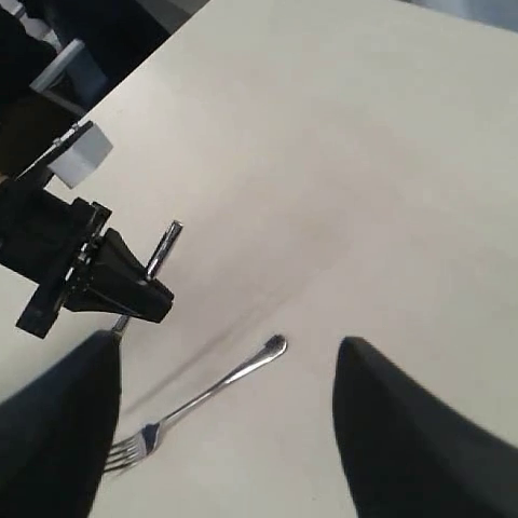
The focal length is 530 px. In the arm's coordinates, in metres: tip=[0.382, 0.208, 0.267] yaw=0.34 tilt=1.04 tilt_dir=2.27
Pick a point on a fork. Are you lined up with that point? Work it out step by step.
Fork: pixel (206, 394)
Spot straight below the gripper: (446, 515)
Offset right in the picture ~ -0.174 m
Offset up in the picture ~ 0.100 m
Picture right, in the arm's axes = (cos(yaw), sin(yaw)) = (cos(0.34), sin(0.34)) = (0.943, 0.333)
Picture up, in the arm's axes = (-sin(yaw), cos(yaw)) = (-0.333, 0.943)
Move = offset right * picture right + offset up * picture up = -0.174 * (0.943, 0.333) + 0.100 * (-0.333, 0.943) = (-0.197, 0.036) m
New position = tip + move = (0.382, 0.208) + (-0.197, 0.036) = (0.185, 0.244) m
Length of the move = sqrt((-0.197)**2 + 0.036**2) = 0.200 m
Lined up (within 0.02 m)? 0.200 >= 0.02, so no
